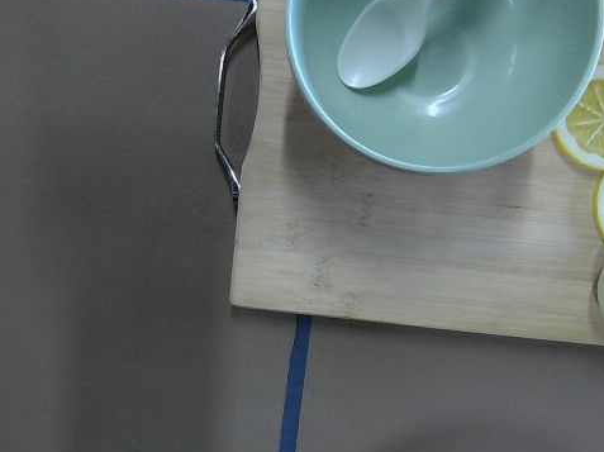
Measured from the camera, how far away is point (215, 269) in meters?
0.34

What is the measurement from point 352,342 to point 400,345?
0.092 ft

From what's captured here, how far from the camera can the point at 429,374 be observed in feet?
1.12

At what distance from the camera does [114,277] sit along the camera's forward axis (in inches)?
13.44

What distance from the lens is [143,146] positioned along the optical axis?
0.34 m

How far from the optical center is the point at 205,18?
33.5 cm

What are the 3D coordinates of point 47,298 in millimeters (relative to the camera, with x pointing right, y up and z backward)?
(-149, -42, -342)

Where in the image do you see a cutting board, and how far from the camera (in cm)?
(405, 250), 33.2 cm

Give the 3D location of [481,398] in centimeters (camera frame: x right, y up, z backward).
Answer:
(10.5, -10.1, -34.0)

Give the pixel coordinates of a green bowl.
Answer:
(445, 47)

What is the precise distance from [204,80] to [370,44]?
99mm

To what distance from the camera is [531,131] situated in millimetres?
263

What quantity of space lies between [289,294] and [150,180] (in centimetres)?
10.4

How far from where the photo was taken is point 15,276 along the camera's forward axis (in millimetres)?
342

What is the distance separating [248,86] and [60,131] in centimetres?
11.2

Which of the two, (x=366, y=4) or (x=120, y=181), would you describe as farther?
(x=120, y=181)

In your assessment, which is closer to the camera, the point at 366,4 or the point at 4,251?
the point at 366,4

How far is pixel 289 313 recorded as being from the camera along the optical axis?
34.0 cm

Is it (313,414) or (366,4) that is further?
(313,414)
